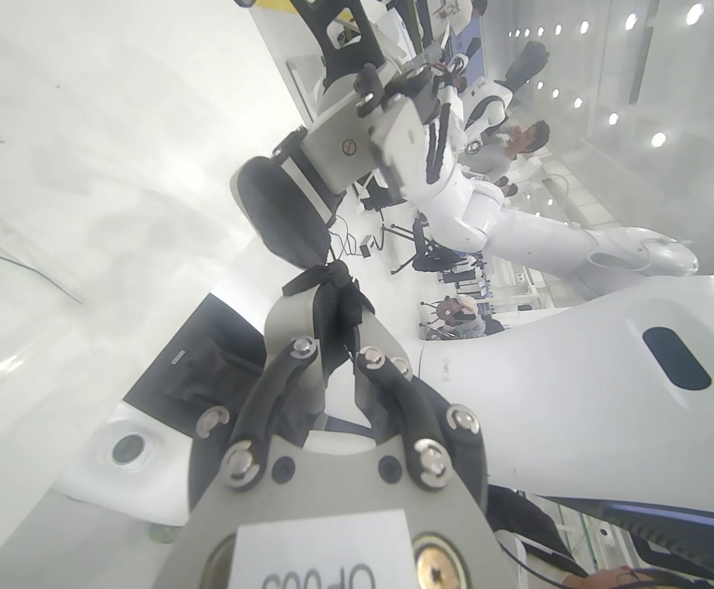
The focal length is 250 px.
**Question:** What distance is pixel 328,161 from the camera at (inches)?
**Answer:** 6.0 in.

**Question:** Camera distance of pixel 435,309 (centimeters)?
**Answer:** 413.7 cm.

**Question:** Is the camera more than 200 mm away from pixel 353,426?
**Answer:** Yes.

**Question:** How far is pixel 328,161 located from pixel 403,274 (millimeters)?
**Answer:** 3409 mm.

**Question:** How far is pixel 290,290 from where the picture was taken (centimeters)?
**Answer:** 11.8 cm.

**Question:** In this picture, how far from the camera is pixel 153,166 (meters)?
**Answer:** 0.301 m.

